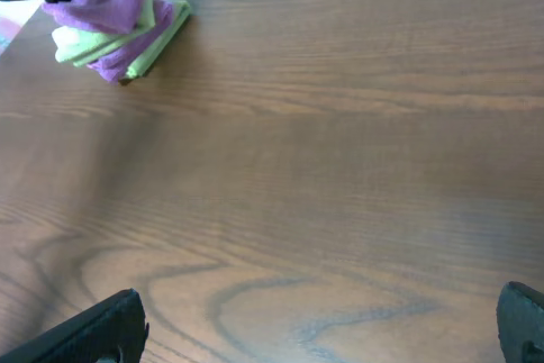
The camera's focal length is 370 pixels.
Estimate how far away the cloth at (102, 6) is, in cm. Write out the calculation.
Physical size ≈ 12.7 cm
Edge pixels: (42, 6), (141, 6)
Size in pixels = 141 - 42 = 99 px
Depth = focal length × physical size / size in pixels = 370 × 12.7 / 99 = 47.5 cm
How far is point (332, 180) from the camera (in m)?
0.358
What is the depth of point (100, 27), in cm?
50.5
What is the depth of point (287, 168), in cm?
38.4
